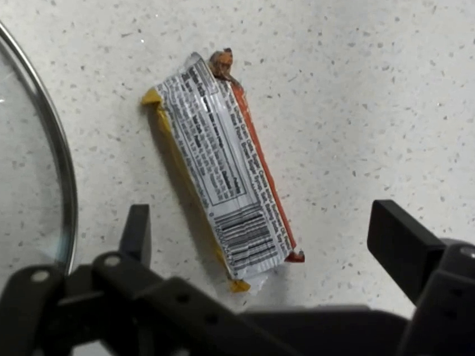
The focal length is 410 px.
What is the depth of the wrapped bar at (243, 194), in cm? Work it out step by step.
Actual size ≈ 11.1 cm
Endpoints: (181, 67), (278, 266)
Size in the image = √((278 - 181)² + (266 - 67)²) = 221 px
Depth = focal length × actual size / size in the image = 410 × 11.1 / 221 = 20.6 cm
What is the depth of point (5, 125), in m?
0.21
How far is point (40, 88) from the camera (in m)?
0.20
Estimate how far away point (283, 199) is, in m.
0.23
